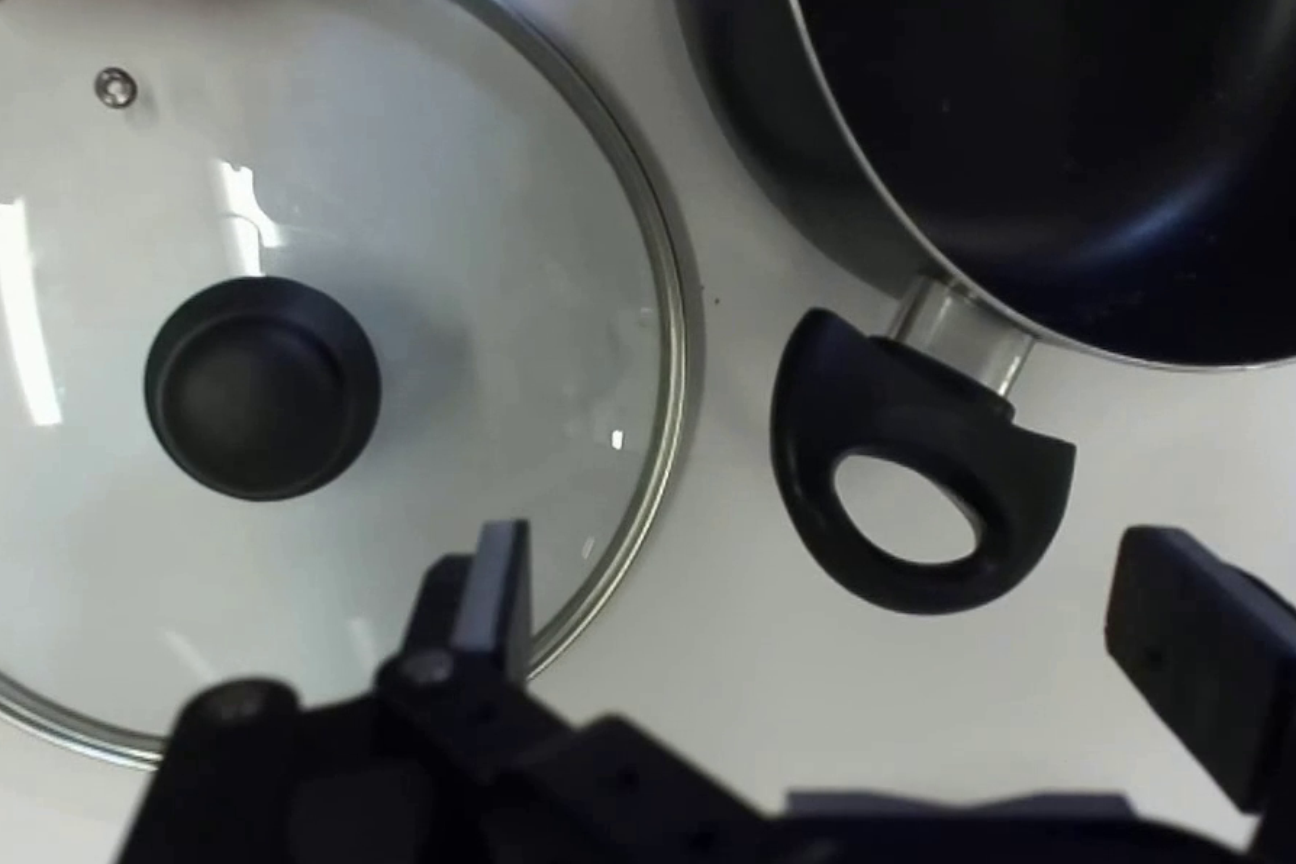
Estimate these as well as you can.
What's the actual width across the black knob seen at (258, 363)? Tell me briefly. The estimated width of the black knob seen at (258, 363) is 56 millimetres.
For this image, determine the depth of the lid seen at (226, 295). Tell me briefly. The z-distance from the camera to the lid seen at (226, 295) is 266 millimetres.
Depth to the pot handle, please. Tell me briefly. The pot handle is at a depth of 244 millimetres.
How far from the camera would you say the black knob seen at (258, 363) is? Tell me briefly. The black knob seen at (258, 363) has a depth from the camera of 259 millimetres.
